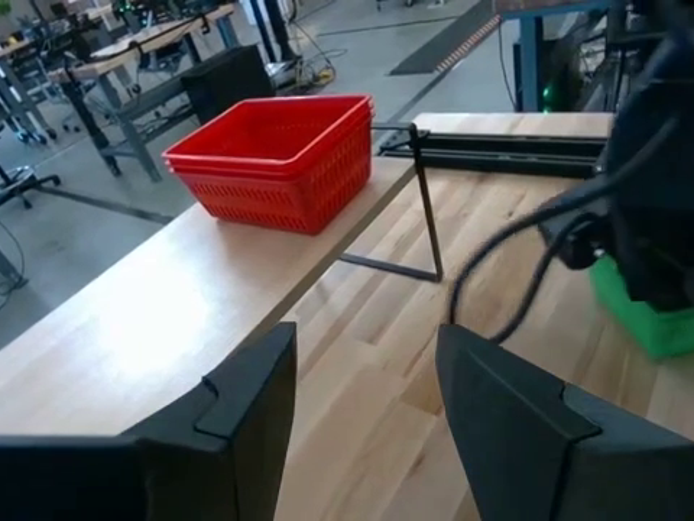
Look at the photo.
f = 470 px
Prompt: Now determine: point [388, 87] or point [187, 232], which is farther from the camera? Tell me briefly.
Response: Point [388, 87] sits farther back.

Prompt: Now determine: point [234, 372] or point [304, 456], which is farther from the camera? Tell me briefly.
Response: Point [304, 456] sits farther back.

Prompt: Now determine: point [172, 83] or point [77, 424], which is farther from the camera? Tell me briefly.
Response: Point [172, 83] sits farther back.

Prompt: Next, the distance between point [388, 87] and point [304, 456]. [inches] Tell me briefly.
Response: About 120.6 inches, straight-line.

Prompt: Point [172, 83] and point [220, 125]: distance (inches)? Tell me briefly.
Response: The distance is about 126.0 inches.

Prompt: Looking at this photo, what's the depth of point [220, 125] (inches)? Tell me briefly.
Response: Around 17.5 inches.

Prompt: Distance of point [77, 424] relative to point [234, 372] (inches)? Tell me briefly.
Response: Somewhere around 10.3 inches.

